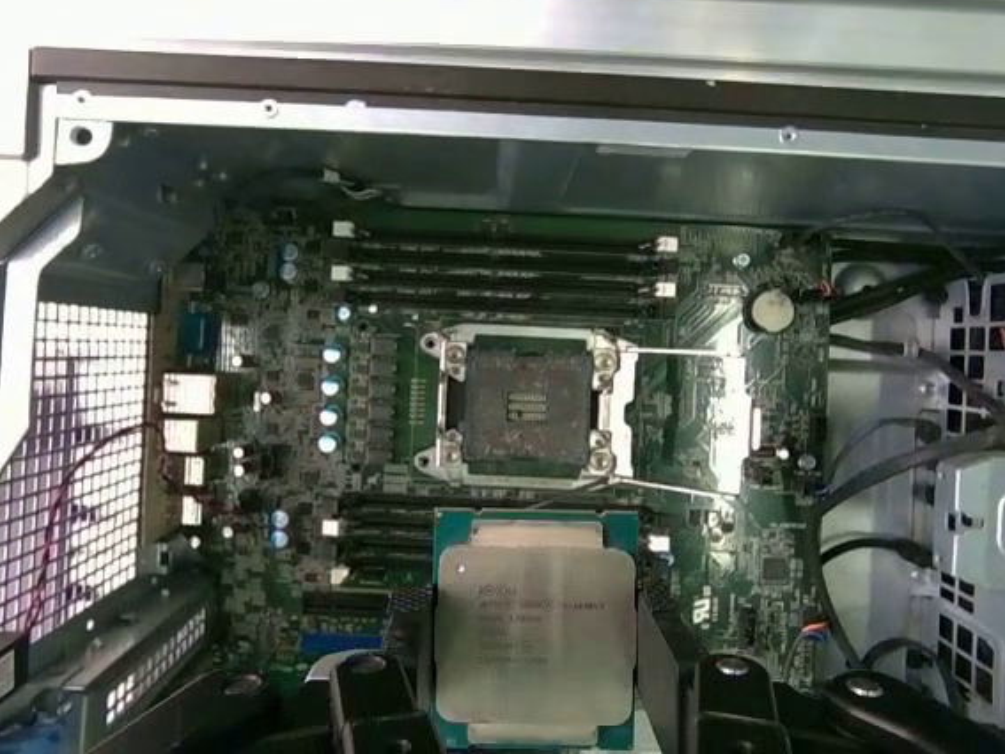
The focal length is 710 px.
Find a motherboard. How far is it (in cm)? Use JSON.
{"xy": [415, 364], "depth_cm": 33.4}
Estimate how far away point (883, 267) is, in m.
0.355
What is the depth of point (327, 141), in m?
0.225
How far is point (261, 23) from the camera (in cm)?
35.7
